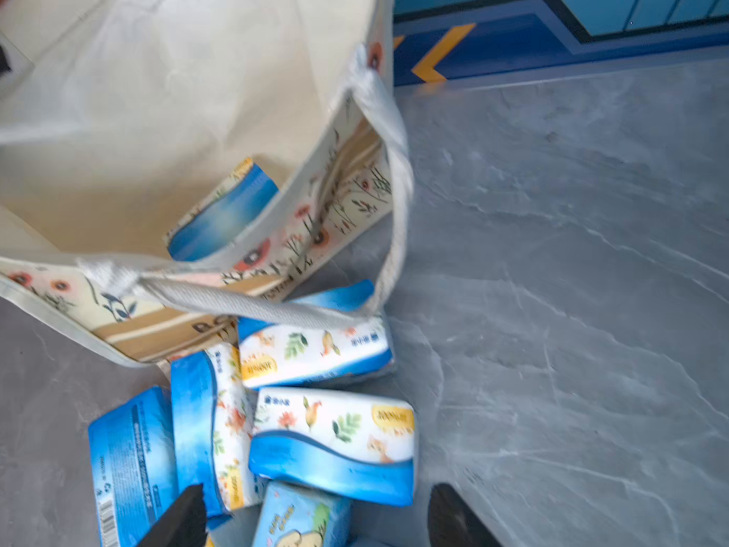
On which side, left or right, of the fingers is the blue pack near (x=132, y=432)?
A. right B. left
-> B.
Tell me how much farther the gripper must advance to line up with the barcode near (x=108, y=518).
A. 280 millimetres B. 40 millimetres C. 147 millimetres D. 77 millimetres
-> C.
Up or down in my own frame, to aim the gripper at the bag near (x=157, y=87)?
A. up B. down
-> A.
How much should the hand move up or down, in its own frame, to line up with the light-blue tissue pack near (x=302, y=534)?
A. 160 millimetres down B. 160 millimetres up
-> A.
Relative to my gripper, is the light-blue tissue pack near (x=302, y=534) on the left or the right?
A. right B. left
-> B.
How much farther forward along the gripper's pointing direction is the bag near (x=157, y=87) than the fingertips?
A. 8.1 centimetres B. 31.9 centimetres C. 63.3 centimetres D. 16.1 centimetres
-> B.
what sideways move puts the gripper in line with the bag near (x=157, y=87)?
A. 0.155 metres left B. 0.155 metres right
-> A.
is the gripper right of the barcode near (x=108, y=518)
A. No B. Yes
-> B.
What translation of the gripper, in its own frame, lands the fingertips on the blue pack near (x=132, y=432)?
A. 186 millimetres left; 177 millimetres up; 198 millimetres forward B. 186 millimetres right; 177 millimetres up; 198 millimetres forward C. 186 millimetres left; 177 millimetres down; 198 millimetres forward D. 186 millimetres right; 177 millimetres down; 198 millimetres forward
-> C.
